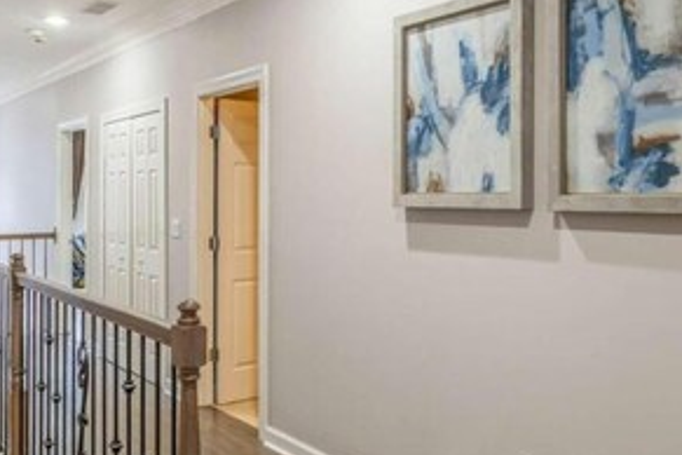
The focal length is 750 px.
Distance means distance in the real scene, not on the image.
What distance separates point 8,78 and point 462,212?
6299mm

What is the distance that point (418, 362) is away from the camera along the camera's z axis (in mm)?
3107

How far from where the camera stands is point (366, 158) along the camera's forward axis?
3324 millimetres

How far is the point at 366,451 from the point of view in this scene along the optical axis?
133 inches

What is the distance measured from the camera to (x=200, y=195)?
14.9 ft

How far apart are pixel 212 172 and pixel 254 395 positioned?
150 centimetres

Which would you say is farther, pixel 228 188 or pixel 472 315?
pixel 228 188

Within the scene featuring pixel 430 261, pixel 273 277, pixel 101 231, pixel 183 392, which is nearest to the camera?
pixel 183 392

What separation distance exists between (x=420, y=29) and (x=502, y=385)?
54.5 inches

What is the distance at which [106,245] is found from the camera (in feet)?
19.1

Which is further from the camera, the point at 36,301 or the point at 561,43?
the point at 36,301

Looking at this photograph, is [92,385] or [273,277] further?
[273,277]

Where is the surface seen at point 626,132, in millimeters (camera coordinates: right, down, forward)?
(844, -288, 2318)

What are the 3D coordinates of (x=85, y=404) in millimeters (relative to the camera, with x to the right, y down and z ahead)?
(-923, 634, 2671)

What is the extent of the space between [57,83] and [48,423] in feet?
14.7

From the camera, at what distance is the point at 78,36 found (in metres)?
5.61

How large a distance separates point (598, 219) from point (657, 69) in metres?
0.49

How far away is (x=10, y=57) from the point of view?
21.2ft

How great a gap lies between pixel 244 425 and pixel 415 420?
1.57 meters

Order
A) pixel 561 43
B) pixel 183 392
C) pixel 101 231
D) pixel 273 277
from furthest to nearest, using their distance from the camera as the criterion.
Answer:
pixel 101 231
pixel 273 277
pixel 561 43
pixel 183 392

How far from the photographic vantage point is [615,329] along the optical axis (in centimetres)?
244

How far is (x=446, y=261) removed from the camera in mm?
2971

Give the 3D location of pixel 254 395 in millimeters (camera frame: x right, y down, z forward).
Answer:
(-580, 1088, 4955)
